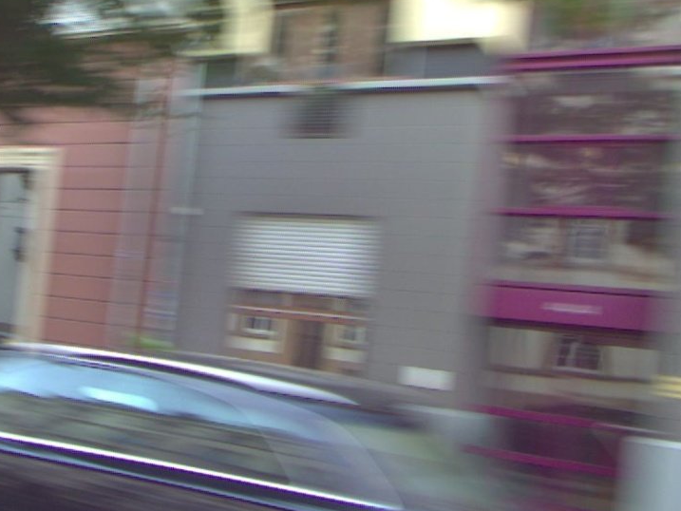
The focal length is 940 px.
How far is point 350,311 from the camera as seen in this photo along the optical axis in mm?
11477

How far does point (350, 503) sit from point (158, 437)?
1838 millimetres

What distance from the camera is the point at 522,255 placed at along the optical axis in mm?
13061

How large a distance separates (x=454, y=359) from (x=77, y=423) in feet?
21.6

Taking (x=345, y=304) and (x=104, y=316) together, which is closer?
(x=345, y=304)

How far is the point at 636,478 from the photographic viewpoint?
10454mm

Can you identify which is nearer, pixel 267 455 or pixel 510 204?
pixel 267 455

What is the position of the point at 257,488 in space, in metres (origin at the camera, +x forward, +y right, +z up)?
(3.89, -0.35, -0.95)

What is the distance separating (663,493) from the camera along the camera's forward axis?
943 centimetres

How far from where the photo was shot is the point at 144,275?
1216 cm

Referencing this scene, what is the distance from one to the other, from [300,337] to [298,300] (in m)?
0.43

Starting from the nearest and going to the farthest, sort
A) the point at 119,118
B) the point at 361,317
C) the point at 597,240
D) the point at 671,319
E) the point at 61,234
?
the point at 119,118, the point at 671,319, the point at 361,317, the point at 597,240, the point at 61,234

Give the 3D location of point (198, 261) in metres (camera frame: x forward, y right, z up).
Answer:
(11.98, -1.83, -0.07)

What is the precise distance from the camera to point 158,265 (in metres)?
12.1

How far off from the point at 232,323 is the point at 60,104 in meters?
4.83

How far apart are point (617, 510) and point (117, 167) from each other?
767 cm

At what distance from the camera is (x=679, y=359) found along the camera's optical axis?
31.6 ft

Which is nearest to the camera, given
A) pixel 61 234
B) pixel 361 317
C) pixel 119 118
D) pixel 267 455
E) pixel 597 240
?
pixel 267 455

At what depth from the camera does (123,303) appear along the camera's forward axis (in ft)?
39.6

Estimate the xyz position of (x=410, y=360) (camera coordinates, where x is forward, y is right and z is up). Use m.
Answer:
(10.68, 0.77, -1.14)

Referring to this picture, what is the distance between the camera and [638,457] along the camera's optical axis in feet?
34.2

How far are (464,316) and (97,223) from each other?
5.17 meters

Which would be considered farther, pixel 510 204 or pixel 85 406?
pixel 510 204
